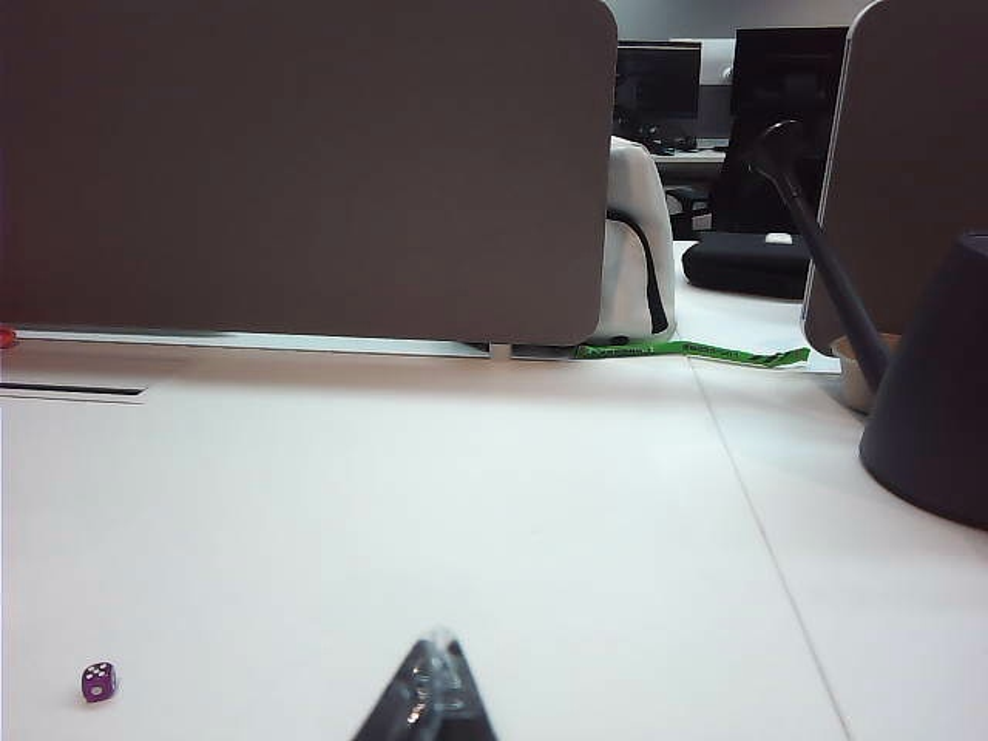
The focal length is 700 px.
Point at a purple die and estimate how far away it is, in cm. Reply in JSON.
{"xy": [99, 683], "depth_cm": 31.6}
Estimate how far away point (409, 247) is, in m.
0.695
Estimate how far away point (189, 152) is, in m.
0.678
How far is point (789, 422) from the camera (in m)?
0.608
